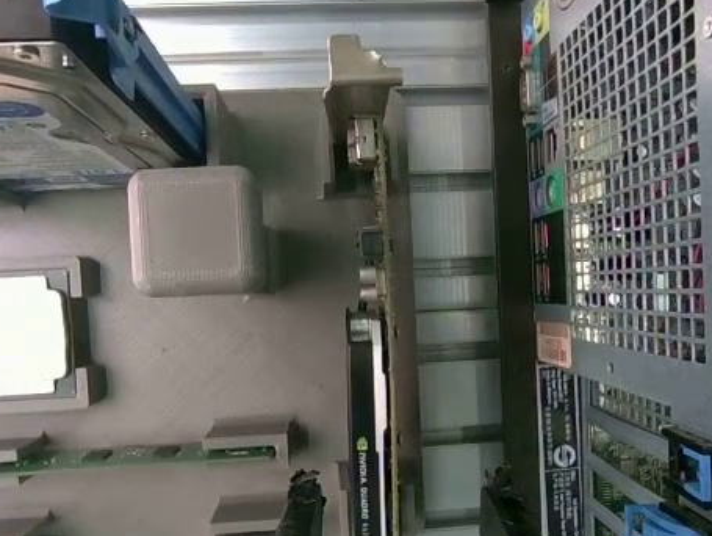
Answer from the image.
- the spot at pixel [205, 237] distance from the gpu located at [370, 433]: 9.8 centimetres
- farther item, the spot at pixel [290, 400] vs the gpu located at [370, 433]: The spot at pixel [290, 400]
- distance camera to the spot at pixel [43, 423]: 27.2 centimetres
